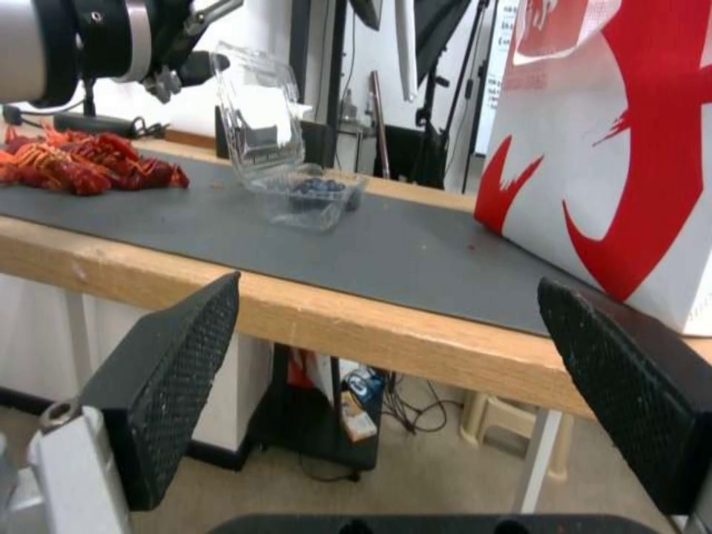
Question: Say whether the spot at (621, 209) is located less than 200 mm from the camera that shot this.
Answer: no

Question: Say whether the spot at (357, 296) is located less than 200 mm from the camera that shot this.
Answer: no

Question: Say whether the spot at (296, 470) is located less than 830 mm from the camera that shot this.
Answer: no

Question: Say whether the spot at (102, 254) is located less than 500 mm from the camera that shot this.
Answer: yes

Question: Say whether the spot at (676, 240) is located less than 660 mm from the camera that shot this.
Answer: yes

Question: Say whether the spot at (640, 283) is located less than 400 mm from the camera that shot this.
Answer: yes

